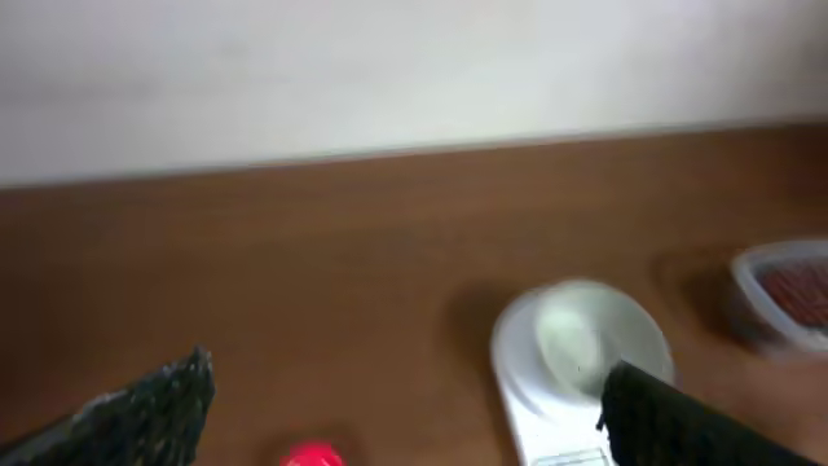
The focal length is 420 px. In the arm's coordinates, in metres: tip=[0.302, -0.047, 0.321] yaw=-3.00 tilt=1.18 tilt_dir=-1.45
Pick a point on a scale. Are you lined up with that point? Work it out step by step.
Scale: pixel (549, 432)
Spot straight below the gripper: below the picture
Gap right in the picture ≈ 0.141 m
Gap up in the picture ≈ 0.082 m
Picture right, in the arm's axes = (cos(yaw), sin(yaw)) = (cos(-3.00), sin(-3.00)) = (-0.990, -0.141)
Picture up, in the arm's axes = (-sin(yaw), cos(yaw)) = (0.141, -0.990)
Move = gap right * picture right + gap up * picture up = 0.141 * (-0.990, -0.141) + 0.082 * (0.141, -0.990) = (-0.128, -0.101) m
Target = tip + move = (0.302, -0.047) + (-0.128, -0.101) = (0.174, -0.148) m
Distance to move = sqrt((-0.128)^2 + (-0.101)^2) = 0.163 m
Lined up (within 0.02 m)? 0.163 >= 0.02, so no
